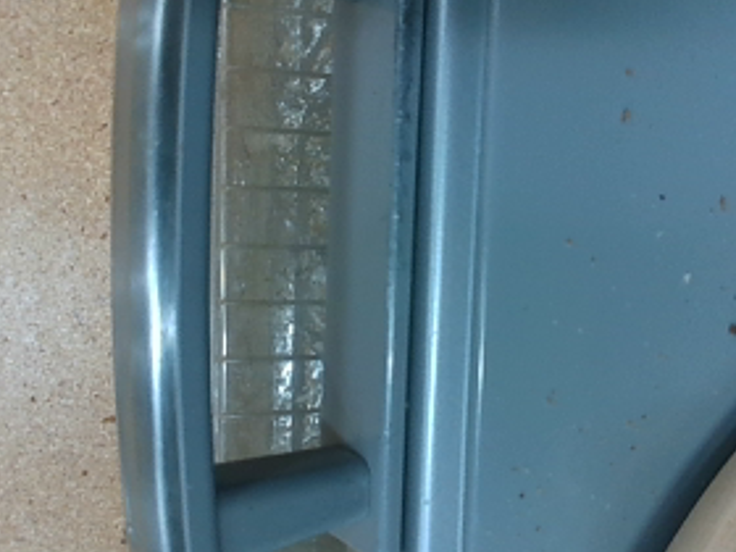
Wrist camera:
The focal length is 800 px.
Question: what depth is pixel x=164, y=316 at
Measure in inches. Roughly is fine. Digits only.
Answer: 5

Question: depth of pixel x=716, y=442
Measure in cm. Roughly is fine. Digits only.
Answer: 17

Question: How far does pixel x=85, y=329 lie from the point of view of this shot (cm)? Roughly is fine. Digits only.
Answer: 37

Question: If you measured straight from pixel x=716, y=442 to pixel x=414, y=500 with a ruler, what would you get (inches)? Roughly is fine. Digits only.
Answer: 3

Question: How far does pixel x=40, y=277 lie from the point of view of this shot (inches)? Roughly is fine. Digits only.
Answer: 14

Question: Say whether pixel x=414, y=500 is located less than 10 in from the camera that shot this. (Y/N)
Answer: Y

